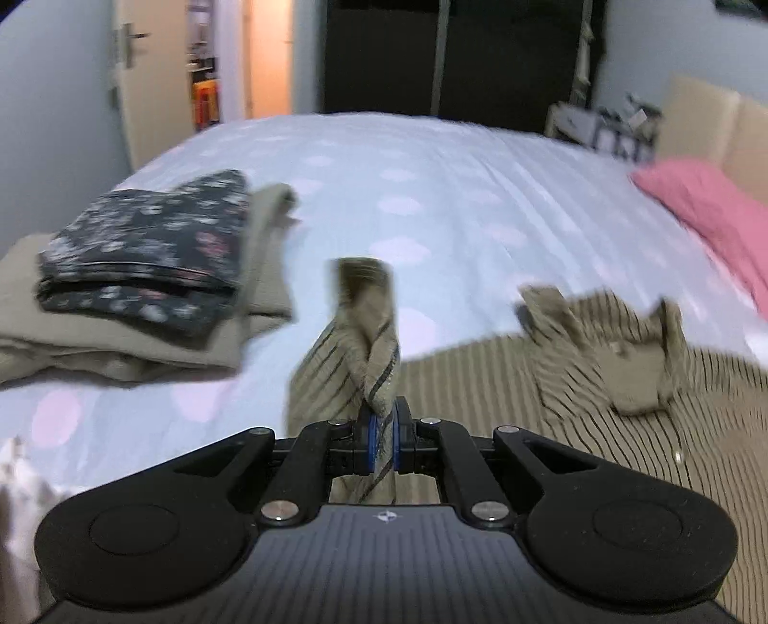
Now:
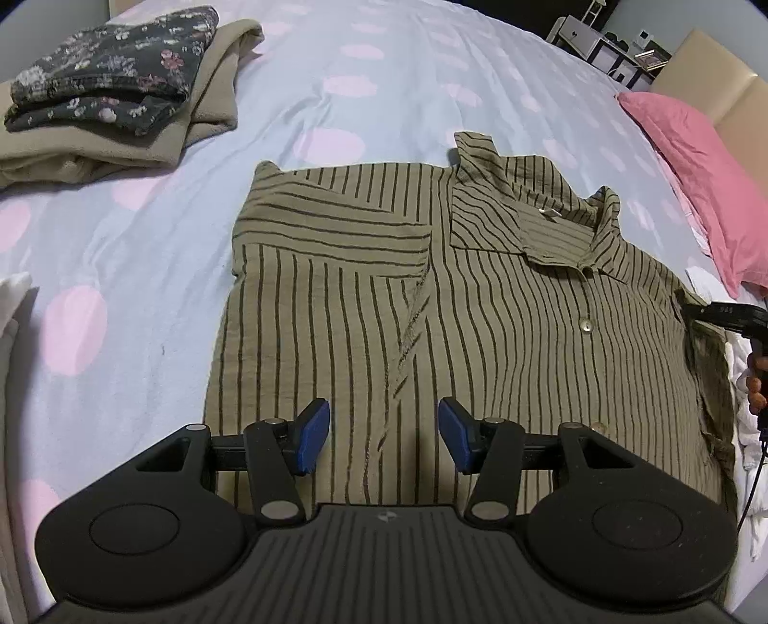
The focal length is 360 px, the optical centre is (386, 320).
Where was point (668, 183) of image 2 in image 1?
[703, 253]
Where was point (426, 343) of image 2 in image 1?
hidden
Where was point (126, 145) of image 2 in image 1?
[178, 347]
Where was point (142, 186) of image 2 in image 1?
[205, 392]
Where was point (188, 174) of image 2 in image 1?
[255, 382]
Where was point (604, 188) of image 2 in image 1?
[663, 301]
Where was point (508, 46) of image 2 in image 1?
[524, 161]
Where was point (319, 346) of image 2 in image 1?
hidden
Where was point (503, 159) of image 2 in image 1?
[570, 306]
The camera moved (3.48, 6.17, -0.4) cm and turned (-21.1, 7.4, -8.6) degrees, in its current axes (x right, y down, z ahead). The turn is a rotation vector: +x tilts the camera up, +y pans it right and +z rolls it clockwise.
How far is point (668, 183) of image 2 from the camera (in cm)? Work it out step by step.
Match in image 1: (703, 253)
Lens distortion: too large to triangulate
Depth ~ 65.1 cm
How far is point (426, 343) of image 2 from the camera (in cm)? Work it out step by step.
Match in image 1: hidden, so can't triangulate
Depth ~ 25.2 cm
